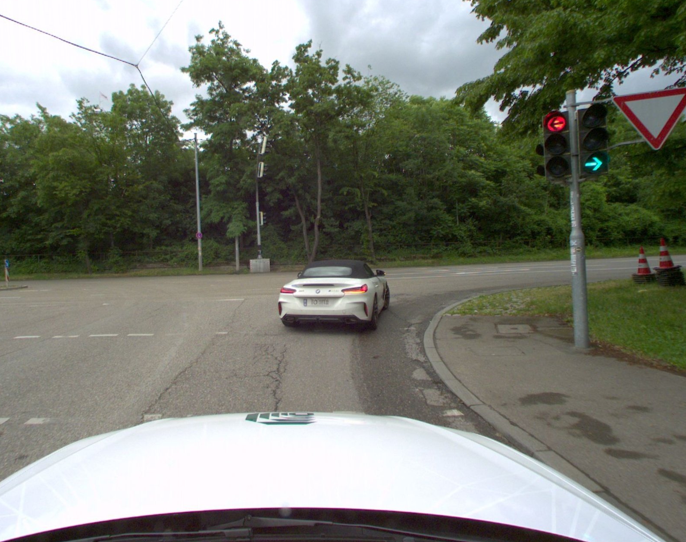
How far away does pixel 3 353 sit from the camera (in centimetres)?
584

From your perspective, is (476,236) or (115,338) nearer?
(115,338)

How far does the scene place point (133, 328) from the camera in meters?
8.07

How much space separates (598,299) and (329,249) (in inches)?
945

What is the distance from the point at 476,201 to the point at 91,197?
28.6 meters

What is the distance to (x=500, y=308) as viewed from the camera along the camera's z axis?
33.0 ft

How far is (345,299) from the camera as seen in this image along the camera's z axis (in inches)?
292

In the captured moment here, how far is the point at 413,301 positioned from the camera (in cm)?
1217

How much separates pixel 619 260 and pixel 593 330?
2741cm

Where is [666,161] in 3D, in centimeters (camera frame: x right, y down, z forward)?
(586, -203, 881)

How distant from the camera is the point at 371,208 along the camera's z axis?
34.0 m

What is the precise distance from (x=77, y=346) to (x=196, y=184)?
29754mm

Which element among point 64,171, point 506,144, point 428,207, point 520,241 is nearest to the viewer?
point 506,144

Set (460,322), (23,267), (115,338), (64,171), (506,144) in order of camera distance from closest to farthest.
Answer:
(115,338)
(460,322)
(506,144)
(64,171)
(23,267)

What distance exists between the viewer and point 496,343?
22.5 ft

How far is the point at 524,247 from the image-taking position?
34.7 m

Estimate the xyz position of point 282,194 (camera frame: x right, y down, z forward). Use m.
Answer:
(-5.31, -6.44, 34.78)

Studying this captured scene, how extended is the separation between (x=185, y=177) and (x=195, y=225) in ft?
16.8

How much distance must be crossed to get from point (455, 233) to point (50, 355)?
30899mm

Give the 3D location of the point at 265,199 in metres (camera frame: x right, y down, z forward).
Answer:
(-7.08, -6.34, 36.60)

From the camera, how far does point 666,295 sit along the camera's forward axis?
10089 mm

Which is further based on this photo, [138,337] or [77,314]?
[77,314]

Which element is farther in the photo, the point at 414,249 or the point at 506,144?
the point at 414,249
